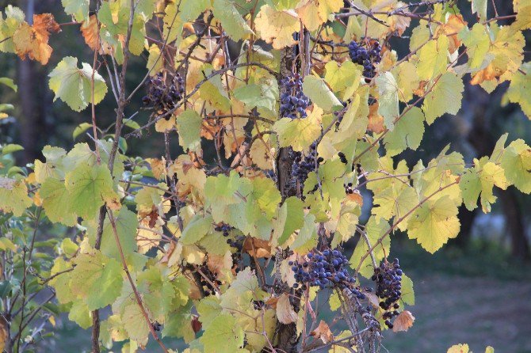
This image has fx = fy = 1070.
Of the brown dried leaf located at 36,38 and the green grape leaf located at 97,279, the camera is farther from the brown dried leaf.
